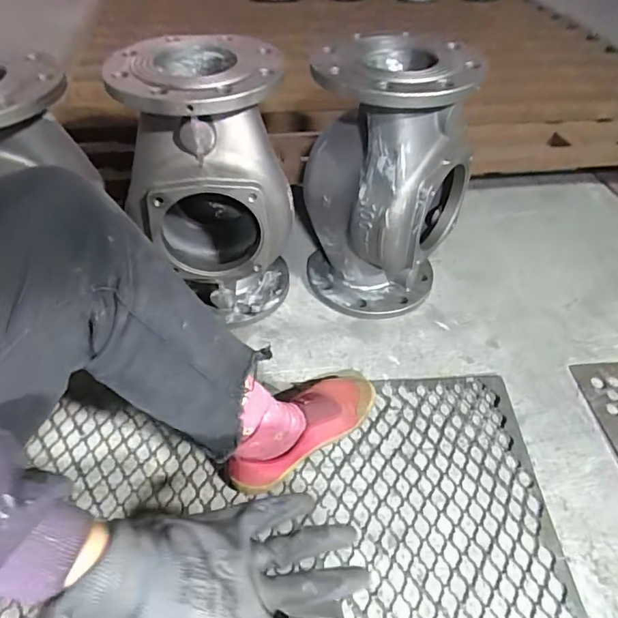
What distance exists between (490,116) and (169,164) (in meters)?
0.656

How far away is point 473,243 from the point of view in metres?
0.899

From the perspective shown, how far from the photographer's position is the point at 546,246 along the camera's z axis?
903 mm

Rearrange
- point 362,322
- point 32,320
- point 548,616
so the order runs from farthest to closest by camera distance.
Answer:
point 362,322
point 548,616
point 32,320

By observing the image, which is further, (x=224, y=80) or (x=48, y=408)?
(x=224, y=80)

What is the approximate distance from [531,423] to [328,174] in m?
0.440

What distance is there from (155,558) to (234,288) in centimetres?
54.9

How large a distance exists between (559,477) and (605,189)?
71.7 centimetres

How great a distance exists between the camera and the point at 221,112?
1.828 ft

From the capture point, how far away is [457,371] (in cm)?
73.2

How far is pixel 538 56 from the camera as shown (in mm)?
1133

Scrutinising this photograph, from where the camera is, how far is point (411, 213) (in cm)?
64.2

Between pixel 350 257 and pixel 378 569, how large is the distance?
1.472ft

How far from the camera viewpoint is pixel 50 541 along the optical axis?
0.836ft

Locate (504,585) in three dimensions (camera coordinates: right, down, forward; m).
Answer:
(0.210, 0.297, 0.532)

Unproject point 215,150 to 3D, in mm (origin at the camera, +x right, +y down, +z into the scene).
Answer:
(-112, -190, 594)

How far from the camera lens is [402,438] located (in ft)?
2.150

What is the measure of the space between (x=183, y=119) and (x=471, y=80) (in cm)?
32.6

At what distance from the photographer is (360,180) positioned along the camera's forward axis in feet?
2.162

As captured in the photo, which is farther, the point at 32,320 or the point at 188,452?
the point at 188,452

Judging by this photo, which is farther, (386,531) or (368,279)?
(368,279)

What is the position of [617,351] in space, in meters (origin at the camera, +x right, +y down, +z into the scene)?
(0.472, 0.065, 0.758)

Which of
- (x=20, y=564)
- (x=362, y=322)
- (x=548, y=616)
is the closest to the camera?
(x=20, y=564)
